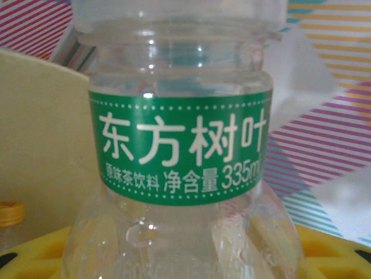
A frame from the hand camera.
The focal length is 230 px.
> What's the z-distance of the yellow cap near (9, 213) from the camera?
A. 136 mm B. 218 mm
B. 218 mm
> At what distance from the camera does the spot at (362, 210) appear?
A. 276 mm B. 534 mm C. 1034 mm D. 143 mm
A. 276 mm
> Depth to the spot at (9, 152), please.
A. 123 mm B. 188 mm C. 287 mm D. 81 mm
B. 188 mm
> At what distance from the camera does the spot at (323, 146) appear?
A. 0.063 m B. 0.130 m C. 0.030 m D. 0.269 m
D. 0.269 m
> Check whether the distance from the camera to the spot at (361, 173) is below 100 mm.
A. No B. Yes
A. No
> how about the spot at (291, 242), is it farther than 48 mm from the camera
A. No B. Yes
B. Yes
